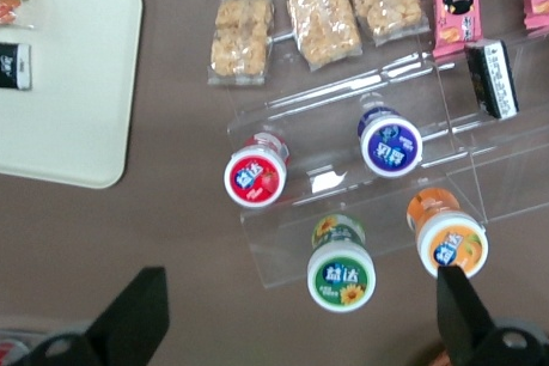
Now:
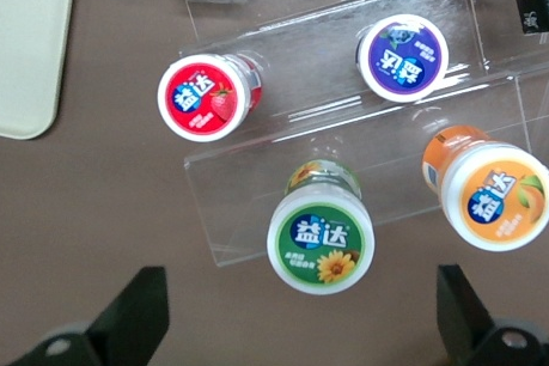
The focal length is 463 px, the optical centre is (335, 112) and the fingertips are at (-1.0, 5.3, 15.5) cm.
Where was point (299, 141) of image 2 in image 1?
[320, 200]
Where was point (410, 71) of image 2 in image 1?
[397, 156]
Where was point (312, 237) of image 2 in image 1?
[336, 276]
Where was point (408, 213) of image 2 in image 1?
[398, 246]
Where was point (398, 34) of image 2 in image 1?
[388, 131]
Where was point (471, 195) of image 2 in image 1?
[436, 247]
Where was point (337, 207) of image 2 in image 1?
[351, 257]
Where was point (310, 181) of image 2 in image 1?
[331, 236]
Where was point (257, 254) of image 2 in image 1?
[294, 278]
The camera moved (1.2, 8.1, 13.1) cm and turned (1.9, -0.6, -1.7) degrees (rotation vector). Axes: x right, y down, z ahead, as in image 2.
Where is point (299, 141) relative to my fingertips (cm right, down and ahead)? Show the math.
In image 1: (320, 200)
Lens distortion: small
Without the rotation = (320, 200) rotated by (-1.9, 0.6, 1.7) degrees = (322, 216)
Disparity in y = 216 - 141 = 75 px
Pixels from centre = 216 - 112 = 104 px
Depth = (focal length × move down - pixels from centre × move ahead) / disparity = (463 × 8.1 - 104 × 13.1) / 75 = (3750.3 - 1362.4) / 75 = 2387.9 / 75 = 31.8 cm
Right of the camera = (x - centre x) × depth / focal length = (299 - 335) × 31.8 / 463 = -2.5 cm
Down from the camera = (y - centre y) × depth / focal length = (141 - 112) × 31.8 / 463 = 2.0 cm
From the fingertips = (right, down, depth) - fingertips = (-2.5, 2.0, 31.8) - (-1.0, 5.3, 15.5) = (-1.5, -3.3, 16.3) cm
Would the fingertips close on that exact spot? no
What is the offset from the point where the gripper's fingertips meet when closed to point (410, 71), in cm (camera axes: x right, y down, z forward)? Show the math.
In image 1: (397, 156)
Lens distortion: small
Without the rotation = (397, 156) rotated by (-1.9, 0.6, 1.7) degrees = (401, 174)
Disparity in y = 174 - 71 = 103 px
Pixels from centre = 174 - 112 = 62 px
Depth = (focal length × move down - pixels from centre × move ahead) / disparity = (463 × 8.1 - 62 × 13.1) / 103 = (3750.3 - 812.2) / 103 = 2938.1 / 103 = 28.5 cm
Right of the camera = (x - centre x) × depth / focal length = (410 - 335) × 28.5 / 463 = 4.6 cm
Down from the camera = (y - centre y) × depth / focal length = (71 - 112) × 28.5 / 463 = -2.5 cm
From the fingertips = (right, down, depth) - fingertips = (4.6, -2.5, 28.5) - (-1.0, 5.3, 15.5) = (5.6, -7.8, 13.0) cm
Would the fingertips close on that exact spot? no
